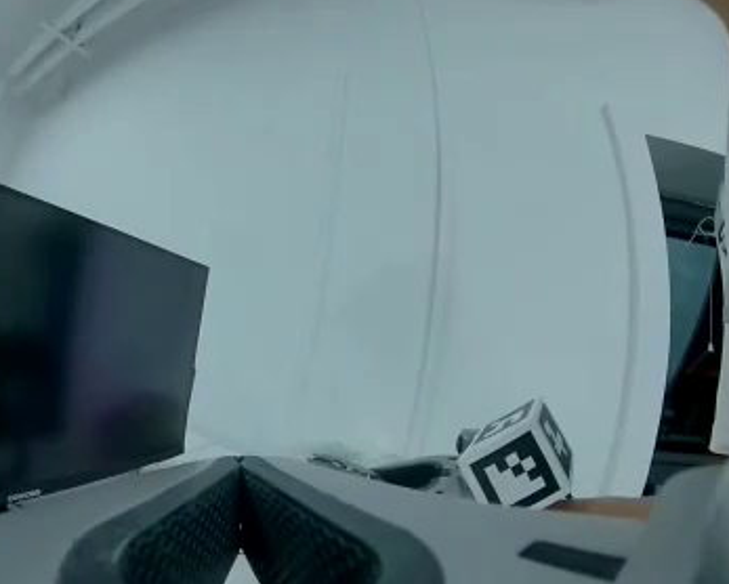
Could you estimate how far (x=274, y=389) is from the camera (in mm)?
862

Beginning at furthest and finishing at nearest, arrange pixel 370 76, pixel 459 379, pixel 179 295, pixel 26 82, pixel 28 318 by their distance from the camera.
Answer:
1. pixel 26 82
2. pixel 370 76
3. pixel 459 379
4. pixel 179 295
5. pixel 28 318

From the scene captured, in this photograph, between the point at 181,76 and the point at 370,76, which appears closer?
the point at 370,76

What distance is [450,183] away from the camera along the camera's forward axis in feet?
2.913

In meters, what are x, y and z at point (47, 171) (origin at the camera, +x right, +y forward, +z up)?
(-2.147, 1.419, 0.939)

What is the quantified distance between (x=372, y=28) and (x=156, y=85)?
1151mm

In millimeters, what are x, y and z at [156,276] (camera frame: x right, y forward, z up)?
(-305, 403, 27)

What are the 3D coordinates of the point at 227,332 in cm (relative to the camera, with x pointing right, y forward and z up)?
(-41.9, 92.3, -13.1)

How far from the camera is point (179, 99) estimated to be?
120.0 centimetres

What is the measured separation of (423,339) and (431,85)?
2.539ft

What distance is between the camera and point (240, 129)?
1.073 meters

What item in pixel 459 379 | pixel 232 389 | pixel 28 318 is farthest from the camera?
pixel 232 389

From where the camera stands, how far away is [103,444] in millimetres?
308

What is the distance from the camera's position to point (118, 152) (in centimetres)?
123.0

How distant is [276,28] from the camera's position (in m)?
1.159

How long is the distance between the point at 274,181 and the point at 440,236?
0.545 m

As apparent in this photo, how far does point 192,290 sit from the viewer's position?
0.492 metres

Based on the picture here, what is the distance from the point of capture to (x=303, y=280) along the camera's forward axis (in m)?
0.911

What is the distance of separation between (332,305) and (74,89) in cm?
279.7

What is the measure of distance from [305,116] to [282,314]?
687 mm

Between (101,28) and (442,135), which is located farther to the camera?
(101,28)

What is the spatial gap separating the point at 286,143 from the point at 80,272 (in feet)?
2.928

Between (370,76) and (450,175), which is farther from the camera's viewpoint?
(370,76)
